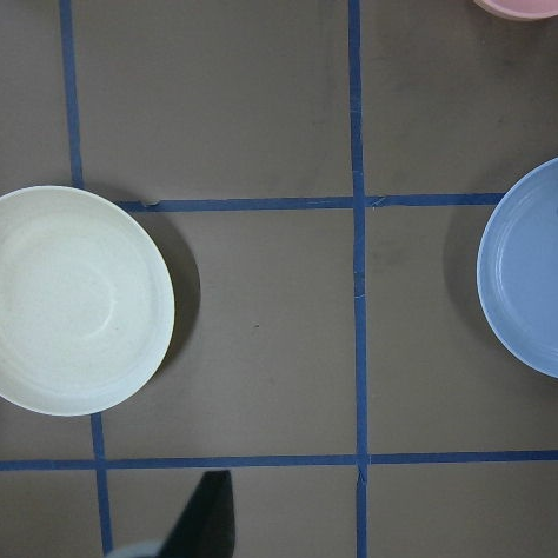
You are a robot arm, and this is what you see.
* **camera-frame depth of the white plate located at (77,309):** 49.2cm
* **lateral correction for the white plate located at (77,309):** left
